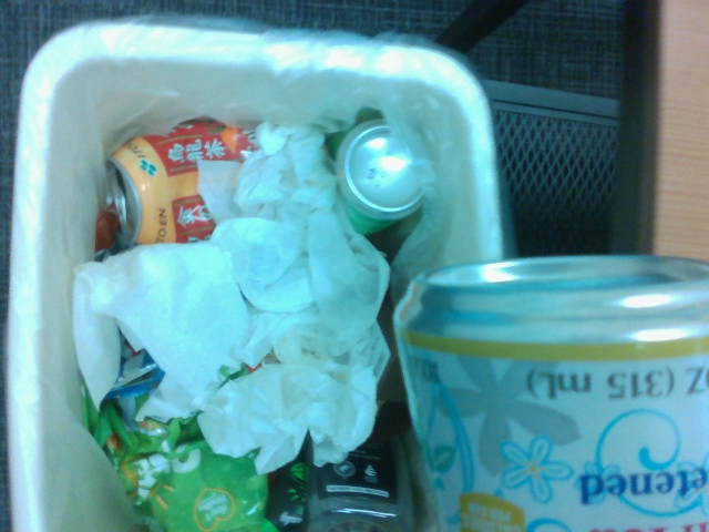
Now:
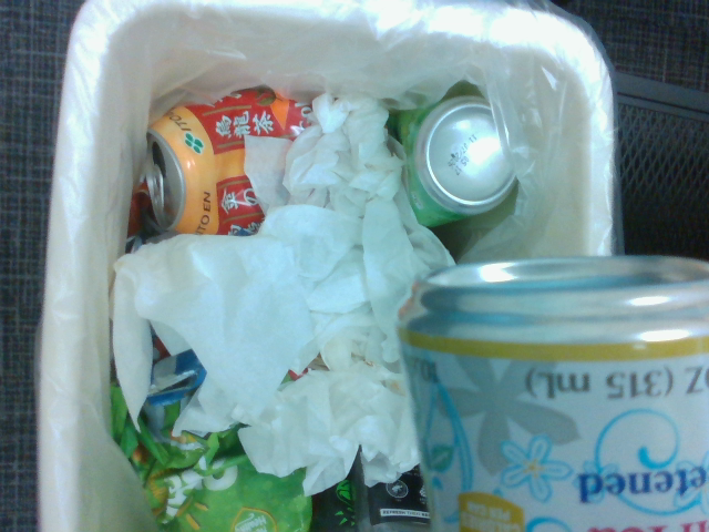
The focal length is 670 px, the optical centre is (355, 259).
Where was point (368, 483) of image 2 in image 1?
[317, 464]
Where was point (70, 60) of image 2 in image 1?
[23, 104]
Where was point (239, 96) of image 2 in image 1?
[191, 127]
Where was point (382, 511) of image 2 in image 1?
[329, 487]
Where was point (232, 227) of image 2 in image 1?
[189, 239]
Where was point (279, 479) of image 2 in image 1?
[236, 460]
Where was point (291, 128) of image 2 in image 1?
[241, 152]
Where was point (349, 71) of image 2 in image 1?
[270, 101]
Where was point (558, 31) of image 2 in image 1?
[435, 60]
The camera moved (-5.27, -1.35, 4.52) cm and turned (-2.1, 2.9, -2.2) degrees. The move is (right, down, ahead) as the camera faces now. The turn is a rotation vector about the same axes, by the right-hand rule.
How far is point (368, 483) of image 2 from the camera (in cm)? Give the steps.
Match in image 1: (317, 464)
Lens distortion: small
Without the rotation = (317, 464) rotated by (2.1, -2.9, 2.2) degrees = (276, 436)
Parallax in x = 276 - 368 = -92 px
Pixels from centre = 276 - 355 = -79 px
Depth = (focal length · move right - pixels from centre · move ahead) / parallax = (670 · (-5.27) - (-79) · 4.52) / (-92) = (-3530.9 - (-357.08)) / (-92) = -3173.82 / (-92) = 34.5 cm
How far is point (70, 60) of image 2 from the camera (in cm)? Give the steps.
Match in image 1: (23, 104)
Lens distortion: small
Without the rotation = (23, 104) rotated by (2.1, -2.9, 2.2) degrees = (-17, 60)
Parallax in x = -17 - 70 = -87 px
Pixels from centre = -17 - 355 = -372 px
Depth = (focal length · move right - pixels from centre · move ahead) / parallax = (670 · (-5.27) - (-372) · 4.52) / (-87) = (-3530.9 - (-1681.44)) / (-87) = -1849.46 / (-87) = 21.3 cm
